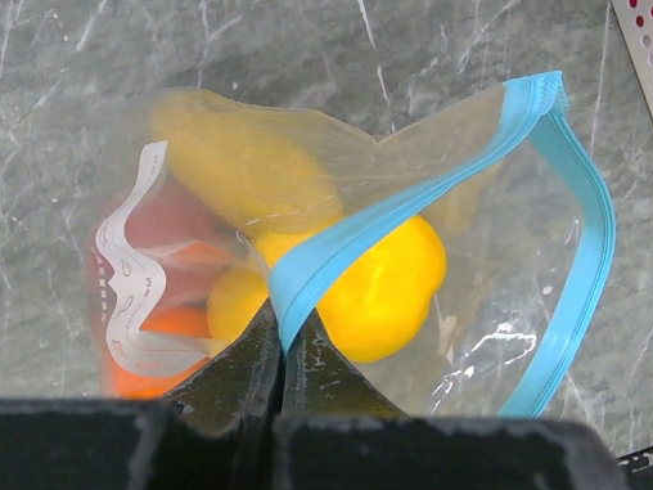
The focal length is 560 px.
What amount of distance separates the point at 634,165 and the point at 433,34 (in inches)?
7.14

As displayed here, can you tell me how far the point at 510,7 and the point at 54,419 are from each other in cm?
44.3

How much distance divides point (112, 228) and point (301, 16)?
0.625 ft

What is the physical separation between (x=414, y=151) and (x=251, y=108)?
0.114 meters

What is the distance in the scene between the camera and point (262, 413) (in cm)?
7.6

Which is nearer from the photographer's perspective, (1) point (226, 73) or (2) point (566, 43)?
(1) point (226, 73)

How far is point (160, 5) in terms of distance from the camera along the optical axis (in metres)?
0.361

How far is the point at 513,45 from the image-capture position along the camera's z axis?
0.405 metres

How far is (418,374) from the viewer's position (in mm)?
385

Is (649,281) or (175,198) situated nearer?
(175,198)

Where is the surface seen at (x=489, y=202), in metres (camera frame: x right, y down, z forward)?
(0.116, -0.030, 0.398)

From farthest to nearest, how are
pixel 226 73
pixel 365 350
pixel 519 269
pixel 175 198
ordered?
pixel 519 269 > pixel 226 73 > pixel 175 198 > pixel 365 350

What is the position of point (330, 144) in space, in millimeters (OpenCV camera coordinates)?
(3, -68, 374)

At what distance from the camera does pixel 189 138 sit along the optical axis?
0.354 meters

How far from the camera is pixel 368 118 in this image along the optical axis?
384mm

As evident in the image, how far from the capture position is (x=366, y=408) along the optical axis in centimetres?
7.7

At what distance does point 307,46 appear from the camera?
37.8cm

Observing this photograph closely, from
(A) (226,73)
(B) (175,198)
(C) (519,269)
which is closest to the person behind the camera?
(B) (175,198)

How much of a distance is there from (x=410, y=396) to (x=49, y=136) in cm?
29.3

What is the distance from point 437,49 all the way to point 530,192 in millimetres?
122

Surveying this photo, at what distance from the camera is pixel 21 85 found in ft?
1.130

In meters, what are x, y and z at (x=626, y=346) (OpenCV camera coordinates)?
(0.222, 0.075, 0.414)

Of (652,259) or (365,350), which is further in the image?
(652,259)
